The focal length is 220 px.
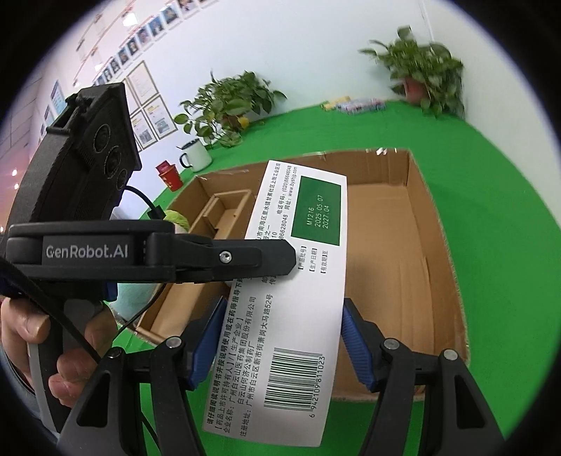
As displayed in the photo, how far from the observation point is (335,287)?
0.11m

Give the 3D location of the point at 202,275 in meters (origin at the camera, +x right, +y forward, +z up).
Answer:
(-0.034, 0.086, -0.014)

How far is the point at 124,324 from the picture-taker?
19.8cm

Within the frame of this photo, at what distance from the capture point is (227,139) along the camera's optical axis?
2.828 feet

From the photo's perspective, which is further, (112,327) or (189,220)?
(189,220)

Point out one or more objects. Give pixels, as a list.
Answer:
- plush toy (178, 221)

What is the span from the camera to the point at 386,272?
23.2cm

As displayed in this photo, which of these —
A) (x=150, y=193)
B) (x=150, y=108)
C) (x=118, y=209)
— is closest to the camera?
(x=150, y=108)

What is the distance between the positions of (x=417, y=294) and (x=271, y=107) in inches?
43.36

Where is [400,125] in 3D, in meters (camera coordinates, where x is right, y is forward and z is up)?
(0.372, 0.537, 0.368)

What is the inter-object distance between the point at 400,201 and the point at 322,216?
0.777 ft

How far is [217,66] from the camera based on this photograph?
2.789ft

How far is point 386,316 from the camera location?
0.20 meters

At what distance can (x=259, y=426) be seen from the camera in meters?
0.07

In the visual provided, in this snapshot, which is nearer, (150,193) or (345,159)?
(345,159)

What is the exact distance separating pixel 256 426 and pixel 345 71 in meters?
1.17

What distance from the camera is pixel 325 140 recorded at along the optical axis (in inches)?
22.56

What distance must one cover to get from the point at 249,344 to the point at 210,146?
99.5cm
